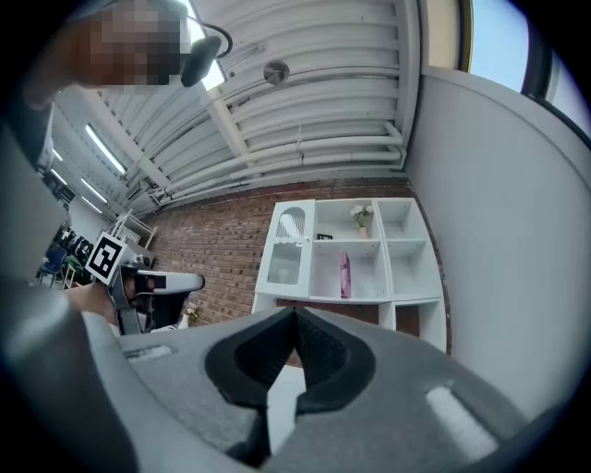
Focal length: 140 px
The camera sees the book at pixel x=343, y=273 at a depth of 71 cm.
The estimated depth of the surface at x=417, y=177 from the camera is 110 cm.
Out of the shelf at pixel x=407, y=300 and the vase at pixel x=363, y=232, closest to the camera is the shelf.
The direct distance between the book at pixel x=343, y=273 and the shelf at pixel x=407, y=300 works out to 37 cm.
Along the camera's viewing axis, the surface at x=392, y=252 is 84 cm out.
